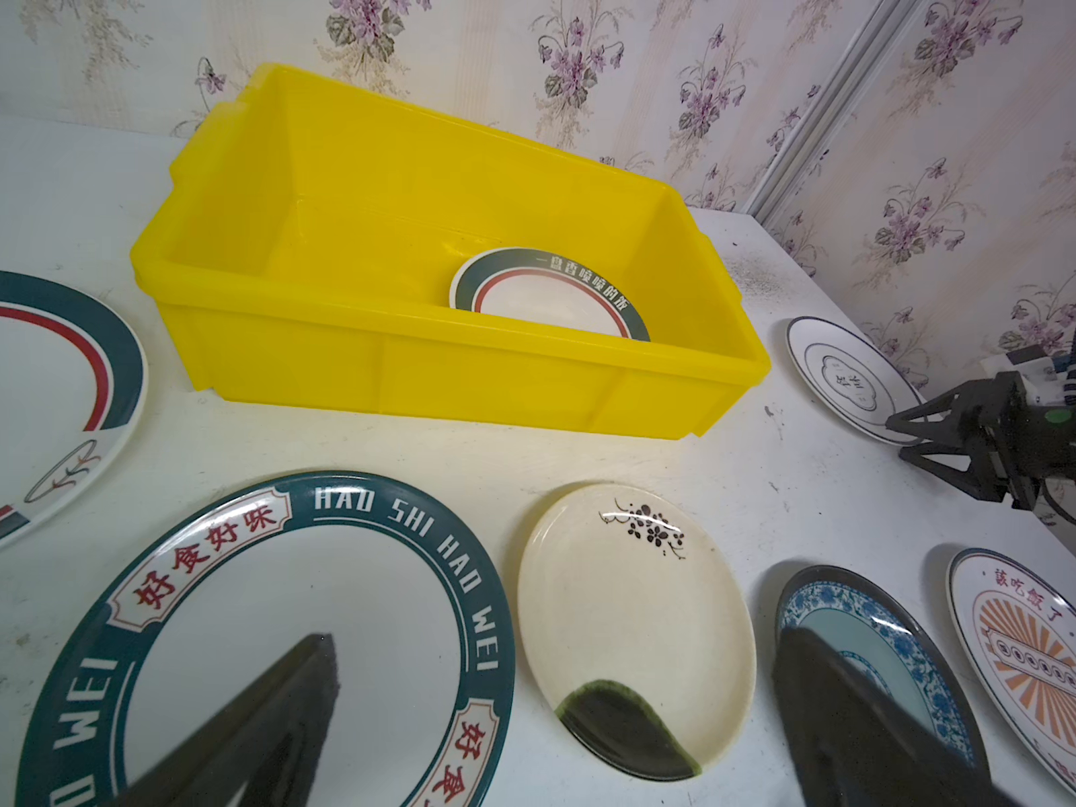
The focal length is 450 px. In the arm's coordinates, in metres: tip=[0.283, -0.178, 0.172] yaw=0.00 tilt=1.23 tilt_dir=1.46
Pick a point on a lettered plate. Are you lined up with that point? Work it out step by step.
Lettered plate: pixel (313, 594)
Where the gripper would land if lowered vertically: (451, 761)
Error right in the image ~ -0.077 m
Error up in the image ~ 0.061 m
Image right, in the arm's axes = (cos(yaw), sin(yaw)) = (cos(0.00), sin(0.00)) = (1.000, 0.000)
Image up, in the arm's axes = (-sin(yaw), cos(yaw)) = (0.000, 1.000)
Move = error right * image right + error up * image up = -0.077 * (1.000, 0.000) + 0.061 * (0.000, 1.000) = (-0.077, 0.061) m
Goal = tip + move = (0.283, -0.178) + (-0.077, 0.061) = (0.206, -0.117) m
Distance to move = sqrt((-0.077)**2 + 0.061**2) = 0.098 m
Lined up (within 0.02 m)? 0.098 >= 0.02, so no
